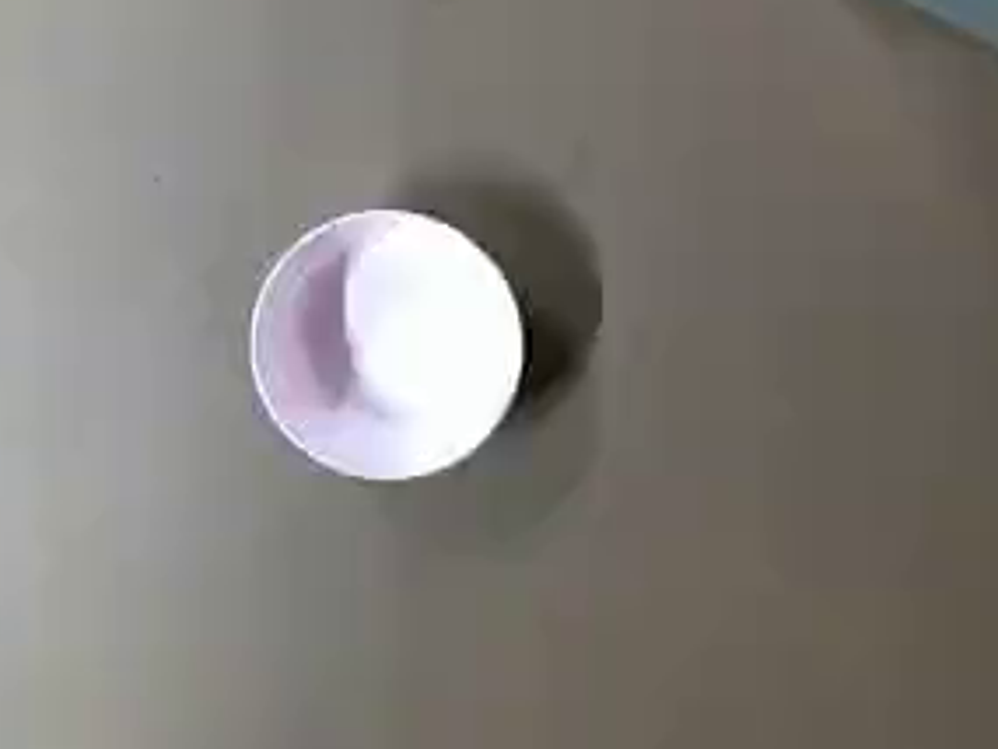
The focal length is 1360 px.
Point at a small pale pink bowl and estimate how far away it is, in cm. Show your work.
Pixel: (404, 411)
Edges: (386, 211), (386, 481)
Apparent size = 481 − 211 = 270 px
True size ≈ 12.4 cm
Distance = focal length × true size ÷ apparent size = 1360 × 12.4 ÷ 270 = 62.5 cm
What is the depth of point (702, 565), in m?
0.658
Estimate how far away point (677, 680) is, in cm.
66.6
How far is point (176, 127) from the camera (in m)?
0.625
